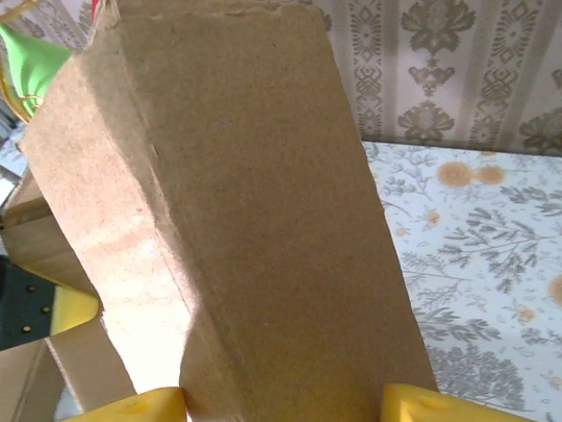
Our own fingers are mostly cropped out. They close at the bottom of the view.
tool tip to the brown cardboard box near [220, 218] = 4.7 centimeters
